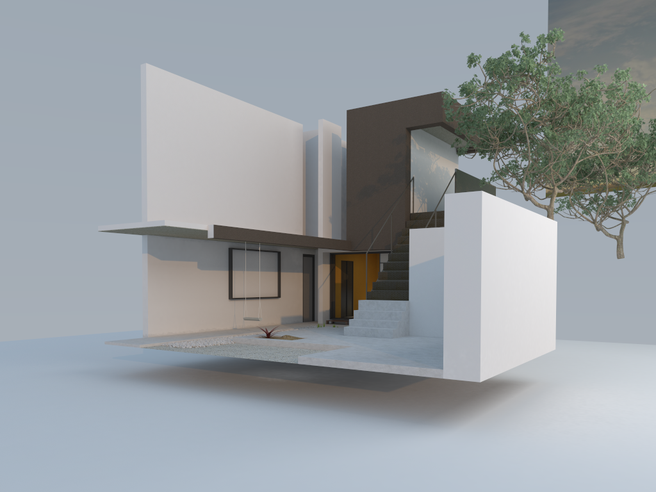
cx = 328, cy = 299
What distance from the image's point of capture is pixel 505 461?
5.92 meters

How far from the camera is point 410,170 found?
14.5 metres

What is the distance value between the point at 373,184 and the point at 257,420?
8741mm

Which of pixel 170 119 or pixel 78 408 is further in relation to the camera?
pixel 170 119

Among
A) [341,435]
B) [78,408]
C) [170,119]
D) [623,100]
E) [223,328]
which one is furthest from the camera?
[223,328]

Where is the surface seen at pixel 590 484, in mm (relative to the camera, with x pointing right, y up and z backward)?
(2436, -1719, -5252)

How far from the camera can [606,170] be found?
1628cm

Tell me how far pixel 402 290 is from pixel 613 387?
4.54 m

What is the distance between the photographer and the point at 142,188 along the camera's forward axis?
12086mm

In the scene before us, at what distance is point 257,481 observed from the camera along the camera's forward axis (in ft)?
17.4

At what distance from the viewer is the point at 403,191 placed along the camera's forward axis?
1430 centimetres

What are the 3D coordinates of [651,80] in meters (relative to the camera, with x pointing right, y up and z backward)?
(12.16, 8.23, -21.25)

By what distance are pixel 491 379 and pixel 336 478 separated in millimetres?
6364

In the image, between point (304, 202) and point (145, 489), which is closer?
point (145, 489)

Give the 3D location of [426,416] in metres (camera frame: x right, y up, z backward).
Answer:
(1.38, -1.64, -7.94)

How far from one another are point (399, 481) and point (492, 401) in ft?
13.3

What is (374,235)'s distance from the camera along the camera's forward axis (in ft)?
48.5

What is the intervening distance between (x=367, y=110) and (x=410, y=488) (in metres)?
11.8

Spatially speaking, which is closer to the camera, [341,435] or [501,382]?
[341,435]

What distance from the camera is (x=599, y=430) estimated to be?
7.20m

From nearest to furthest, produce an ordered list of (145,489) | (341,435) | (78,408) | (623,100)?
1. (145,489)
2. (341,435)
3. (78,408)
4. (623,100)

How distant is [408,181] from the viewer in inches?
567

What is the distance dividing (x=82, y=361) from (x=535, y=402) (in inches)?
397
